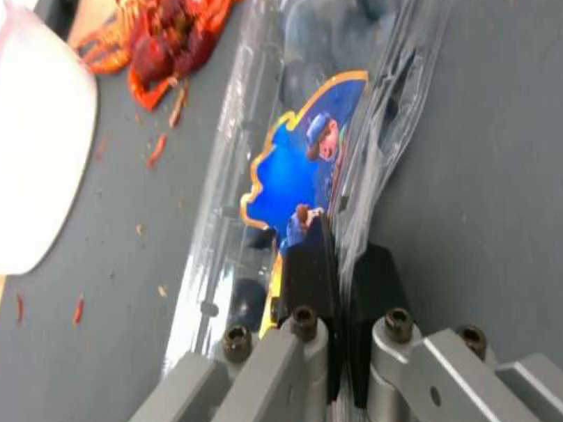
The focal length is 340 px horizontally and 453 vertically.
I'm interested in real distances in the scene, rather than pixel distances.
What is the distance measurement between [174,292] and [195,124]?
0.089m

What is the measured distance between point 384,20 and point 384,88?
0.080ft

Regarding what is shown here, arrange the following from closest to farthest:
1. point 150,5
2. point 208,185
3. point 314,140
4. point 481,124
point 481,124 → point 314,140 → point 208,185 → point 150,5

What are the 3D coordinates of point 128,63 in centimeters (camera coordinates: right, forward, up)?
(-14.8, 34.3, 10.7)

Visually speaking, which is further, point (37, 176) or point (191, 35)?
point (37, 176)

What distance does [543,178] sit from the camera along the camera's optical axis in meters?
0.107

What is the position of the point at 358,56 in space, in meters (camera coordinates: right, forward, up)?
(0.034, 0.148, 0.050)

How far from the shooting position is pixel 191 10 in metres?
0.242

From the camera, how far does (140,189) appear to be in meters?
0.271

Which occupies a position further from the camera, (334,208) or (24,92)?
(24,92)

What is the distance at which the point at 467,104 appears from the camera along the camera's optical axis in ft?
0.421

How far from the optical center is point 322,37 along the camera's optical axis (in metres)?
0.160

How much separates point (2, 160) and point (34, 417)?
0.159 metres

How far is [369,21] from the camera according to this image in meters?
0.148

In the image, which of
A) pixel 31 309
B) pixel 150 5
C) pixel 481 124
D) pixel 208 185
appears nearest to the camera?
pixel 481 124

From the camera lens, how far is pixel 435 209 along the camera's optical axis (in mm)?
127

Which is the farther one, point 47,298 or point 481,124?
point 47,298

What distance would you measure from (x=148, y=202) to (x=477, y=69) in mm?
221

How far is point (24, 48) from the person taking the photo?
0.301 meters

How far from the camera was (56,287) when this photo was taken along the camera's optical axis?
0.323 metres

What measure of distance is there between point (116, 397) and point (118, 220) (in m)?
0.105

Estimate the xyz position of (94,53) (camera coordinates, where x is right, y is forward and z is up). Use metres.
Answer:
(-0.194, 0.370, 0.123)

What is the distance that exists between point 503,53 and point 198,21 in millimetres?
192
